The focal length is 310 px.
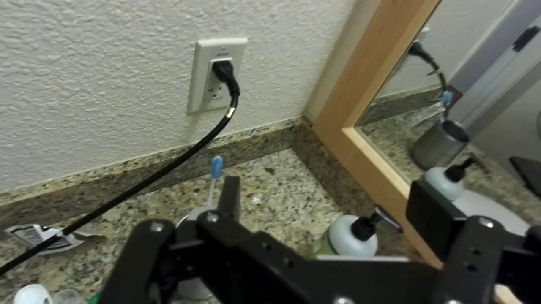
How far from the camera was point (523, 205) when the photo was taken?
73.8 centimetres

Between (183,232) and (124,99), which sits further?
(124,99)

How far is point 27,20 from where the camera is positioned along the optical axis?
26.0 cm

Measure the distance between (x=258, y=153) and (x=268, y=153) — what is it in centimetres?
2.9

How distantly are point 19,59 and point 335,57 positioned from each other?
0.423 m

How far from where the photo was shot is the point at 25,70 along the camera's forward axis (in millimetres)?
286

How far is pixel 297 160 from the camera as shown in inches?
25.19

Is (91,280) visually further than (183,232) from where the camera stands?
Yes

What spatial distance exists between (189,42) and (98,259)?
309 millimetres

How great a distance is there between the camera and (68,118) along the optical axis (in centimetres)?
34.2

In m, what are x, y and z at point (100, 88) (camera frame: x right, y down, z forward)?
(-0.185, -0.071, 0.338)

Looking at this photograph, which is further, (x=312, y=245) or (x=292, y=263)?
(x=312, y=245)

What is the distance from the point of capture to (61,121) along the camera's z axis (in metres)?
0.340

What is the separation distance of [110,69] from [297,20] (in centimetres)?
25.5

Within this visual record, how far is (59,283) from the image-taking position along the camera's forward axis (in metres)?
0.386

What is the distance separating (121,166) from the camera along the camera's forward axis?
1.415ft

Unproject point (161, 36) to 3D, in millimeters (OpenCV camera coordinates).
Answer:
(-118, -127, 336)
